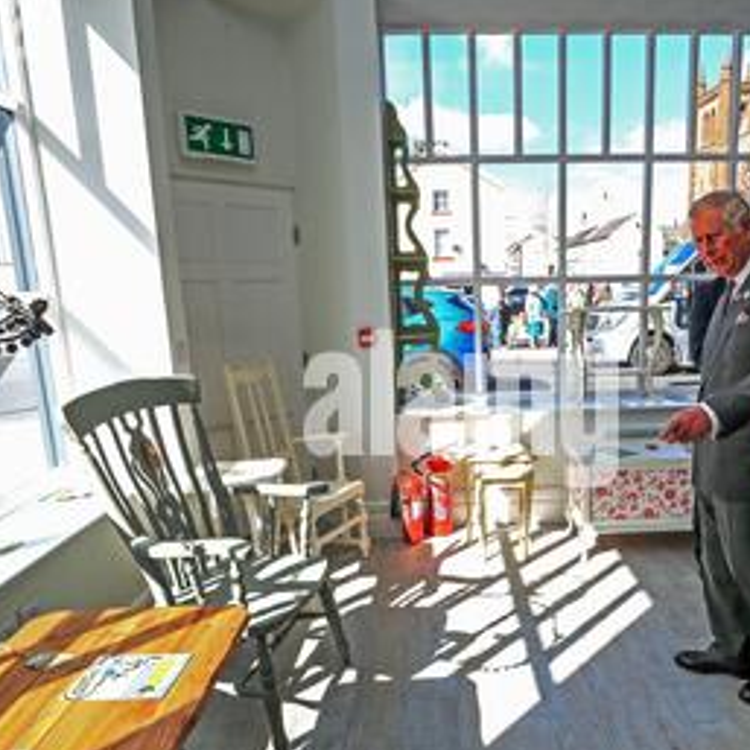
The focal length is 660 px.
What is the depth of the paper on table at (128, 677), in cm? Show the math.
Edge pixels: (65, 697), (190, 657)
Physical size ≈ 26.2 cm
Size in pixels = √((190 − 65)² + (697 − 657)²) = 131 px
Depth = focal length × physical size / size in pixels = 660 × 26.2 / 131 = 132.0 cm
